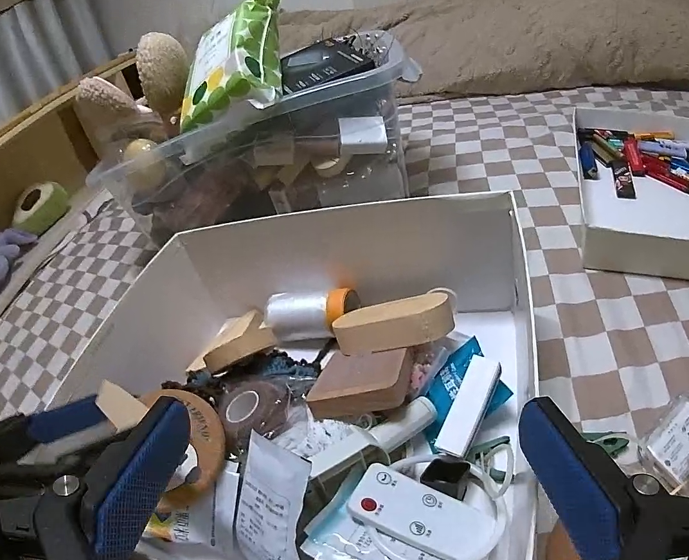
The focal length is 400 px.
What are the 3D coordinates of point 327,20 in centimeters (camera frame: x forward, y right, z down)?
(86.0, -4.8, -66.3)

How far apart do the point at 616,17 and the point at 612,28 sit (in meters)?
0.037

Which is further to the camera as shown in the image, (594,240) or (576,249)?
(576,249)

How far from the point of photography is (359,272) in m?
0.331

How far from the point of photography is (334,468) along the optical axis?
201 millimetres

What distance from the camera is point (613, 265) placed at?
30.8cm

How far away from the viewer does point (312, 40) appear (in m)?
0.834

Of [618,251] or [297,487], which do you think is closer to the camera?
[297,487]

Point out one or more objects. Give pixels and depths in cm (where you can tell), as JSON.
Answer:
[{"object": "clear case", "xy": [688, 443]}, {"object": "white remote", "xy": [411, 520], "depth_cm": 18.0}]

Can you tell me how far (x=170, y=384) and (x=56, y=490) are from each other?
24.7 cm

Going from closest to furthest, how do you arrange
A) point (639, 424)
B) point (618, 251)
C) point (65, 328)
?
point (639, 424), point (618, 251), point (65, 328)

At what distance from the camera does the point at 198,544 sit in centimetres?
20.5

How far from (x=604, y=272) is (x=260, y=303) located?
1.110 ft

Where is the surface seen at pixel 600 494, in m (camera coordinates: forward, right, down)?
(0.061, 0.053, 0.044)

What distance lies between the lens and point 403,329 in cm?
27.2

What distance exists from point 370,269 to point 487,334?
0.111 m

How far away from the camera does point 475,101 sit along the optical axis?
694mm

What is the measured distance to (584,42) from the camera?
56.2cm
